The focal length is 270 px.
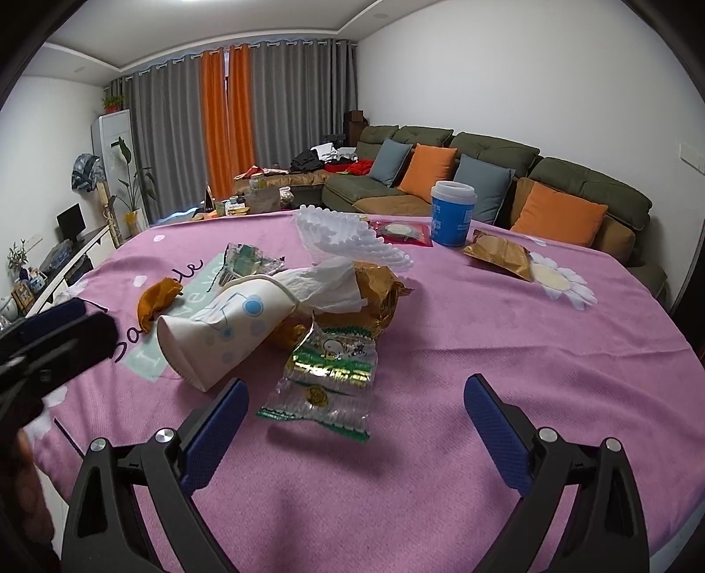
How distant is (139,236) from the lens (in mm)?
379

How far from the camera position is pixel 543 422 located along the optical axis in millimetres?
122

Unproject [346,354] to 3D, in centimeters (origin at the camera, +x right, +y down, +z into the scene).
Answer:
(-0.4, 2.5, 13.9)

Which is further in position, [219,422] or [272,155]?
[272,155]

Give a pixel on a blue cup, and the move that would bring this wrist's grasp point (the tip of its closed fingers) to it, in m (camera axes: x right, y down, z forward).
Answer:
(451, 213), offset (0.112, -0.143, 0.161)

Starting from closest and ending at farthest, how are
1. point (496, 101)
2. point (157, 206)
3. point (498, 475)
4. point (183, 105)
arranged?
1. point (498, 475)
2. point (496, 101)
3. point (183, 105)
4. point (157, 206)

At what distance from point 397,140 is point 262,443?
2508 millimetres

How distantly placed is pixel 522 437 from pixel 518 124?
1952 mm

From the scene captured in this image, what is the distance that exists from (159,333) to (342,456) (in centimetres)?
12.7

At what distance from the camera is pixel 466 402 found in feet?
0.343

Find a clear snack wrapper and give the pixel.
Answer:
(325, 379)

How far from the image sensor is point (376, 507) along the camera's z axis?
9.8 centimetres

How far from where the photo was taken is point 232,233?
1.147 ft

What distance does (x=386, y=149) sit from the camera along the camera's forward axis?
6.629ft

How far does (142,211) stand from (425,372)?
3.765m

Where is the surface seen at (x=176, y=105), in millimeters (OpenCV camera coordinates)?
(-2259, -2529, 2130)

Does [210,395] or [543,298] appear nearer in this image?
[210,395]

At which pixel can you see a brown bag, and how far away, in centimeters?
(375, 290), 17.8 centimeters

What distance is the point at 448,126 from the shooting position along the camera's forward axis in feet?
5.950

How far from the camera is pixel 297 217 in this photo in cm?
17.1
